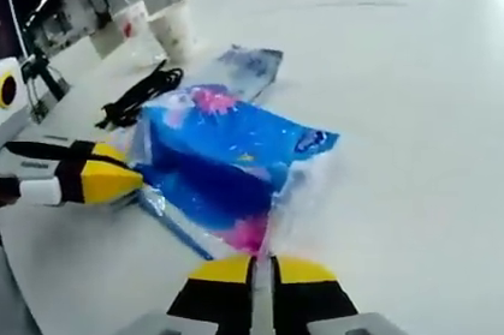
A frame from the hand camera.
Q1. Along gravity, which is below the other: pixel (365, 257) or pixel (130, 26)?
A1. Pixel (365, 257).

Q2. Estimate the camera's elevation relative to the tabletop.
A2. Roughly 13.6 cm.

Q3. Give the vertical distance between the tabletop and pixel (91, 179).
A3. Roughly 4.8 cm.

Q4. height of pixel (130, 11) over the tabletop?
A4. Roughly 10.2 cm.

